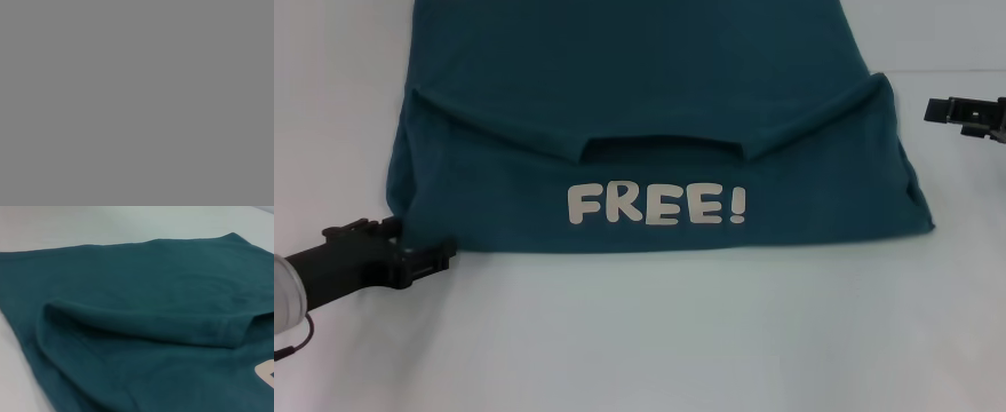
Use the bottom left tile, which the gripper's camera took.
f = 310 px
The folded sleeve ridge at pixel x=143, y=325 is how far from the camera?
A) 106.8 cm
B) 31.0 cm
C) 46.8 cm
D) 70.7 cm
B)
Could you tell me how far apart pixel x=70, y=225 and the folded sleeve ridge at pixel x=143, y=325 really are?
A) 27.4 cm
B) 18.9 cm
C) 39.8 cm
C)
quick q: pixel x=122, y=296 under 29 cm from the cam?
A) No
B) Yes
A)
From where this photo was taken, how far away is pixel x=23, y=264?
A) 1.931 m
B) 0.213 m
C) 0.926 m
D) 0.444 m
D)
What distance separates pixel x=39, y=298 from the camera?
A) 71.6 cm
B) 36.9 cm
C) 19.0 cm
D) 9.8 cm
B)
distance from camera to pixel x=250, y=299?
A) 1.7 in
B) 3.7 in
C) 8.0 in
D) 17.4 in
D)
